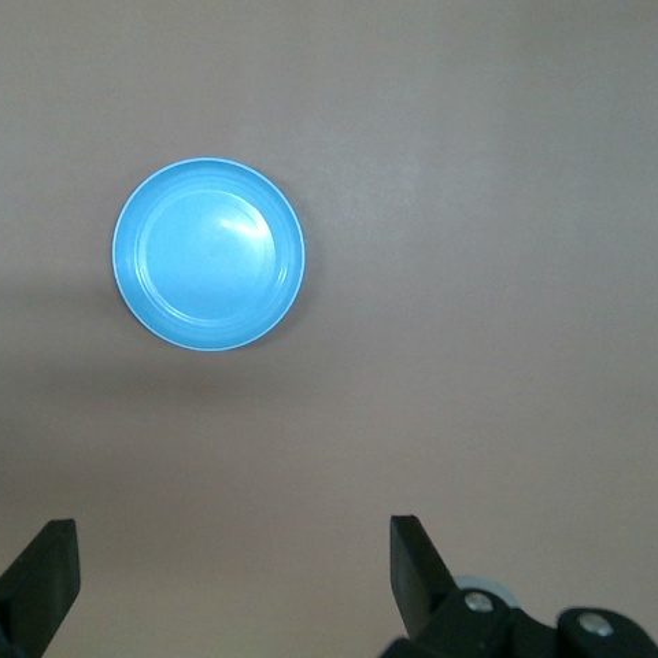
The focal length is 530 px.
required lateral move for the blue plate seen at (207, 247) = Left
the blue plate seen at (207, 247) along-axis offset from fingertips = 16.2 in
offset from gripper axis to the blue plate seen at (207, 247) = Left 2.0 in; up 4.0 in
